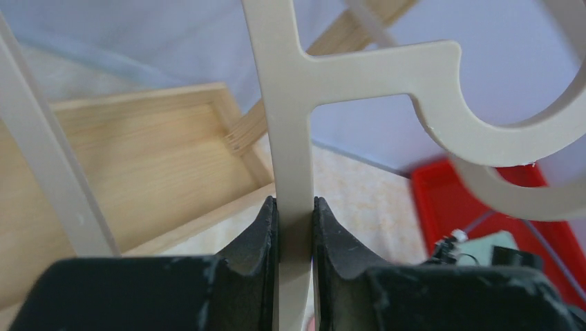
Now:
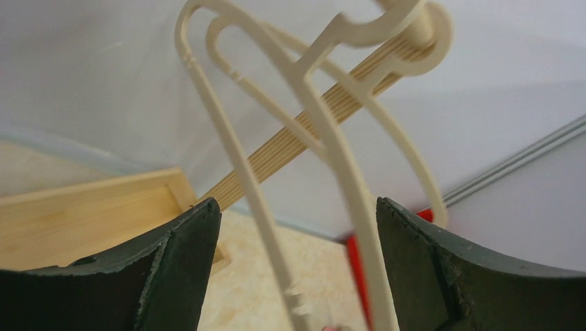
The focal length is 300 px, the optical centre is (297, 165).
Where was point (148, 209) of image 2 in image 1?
[193, 127]
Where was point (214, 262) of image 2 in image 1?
[263, 185]
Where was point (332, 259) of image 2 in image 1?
[393, 192]
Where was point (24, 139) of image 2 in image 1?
[60, 48]
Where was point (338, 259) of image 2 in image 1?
[400, 192]
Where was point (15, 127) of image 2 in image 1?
[49, 34]
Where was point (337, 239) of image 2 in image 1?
[399, 171]
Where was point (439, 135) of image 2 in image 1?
[554, 34]
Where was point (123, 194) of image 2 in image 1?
[165, 110]
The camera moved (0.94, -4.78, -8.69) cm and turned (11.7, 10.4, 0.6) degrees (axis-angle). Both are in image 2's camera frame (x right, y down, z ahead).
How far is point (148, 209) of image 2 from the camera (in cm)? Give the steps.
Same point in image 1: (193, 127)
Lens distortion: small
Without the rotation = (193, 127) rotated by (-11.7, -10.4, -0.6) degrees = (128, 190)
Shift in x = 128 - 148 = -20 px
Pixels from centre = 128 - 297 = -169 px
Depth = (focal length * move right - pixels from centre * move ahead) / shift = (300 * 0.94 - (-169) * (-8.69)) / (-20) = (282 - 1468.61) / (-20) = -1186.61 / (-20) = 59.3 cm
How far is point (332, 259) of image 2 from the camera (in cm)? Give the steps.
Same point in image 1: (393, 192)
Lens distortion: small
Without the rotation = (393, 192) rotated by (-11.7, -10.4, -0.6) degrees = (339, 253)
Shift in x = 339 - 332 = 7 px, too small to triangulate
Depth ~ 92.9 cm
